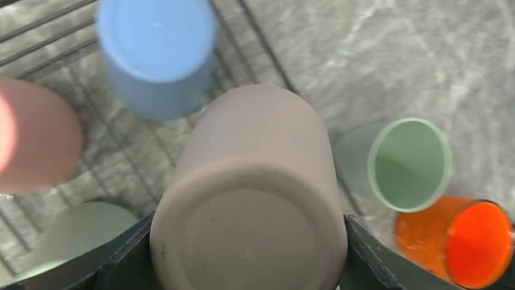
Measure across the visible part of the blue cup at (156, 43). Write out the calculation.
Physical size: about 5.8 cm
Opposite edges: (100, 43), (213, 43)
Size in the image = 213 - 100 = 113 px
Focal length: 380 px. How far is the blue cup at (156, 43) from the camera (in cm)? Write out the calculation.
Distance = focal length * physical size / size in the image = 380 * 5.8 / 113 = 19.5 cm
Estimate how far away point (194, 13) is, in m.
0.205
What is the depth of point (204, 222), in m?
0.111
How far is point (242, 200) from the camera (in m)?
0.109
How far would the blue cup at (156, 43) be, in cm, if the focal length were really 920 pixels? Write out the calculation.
Distance = focal length * physical size / size in the image = 920 * 5.8 / 113 = 47.2 cm
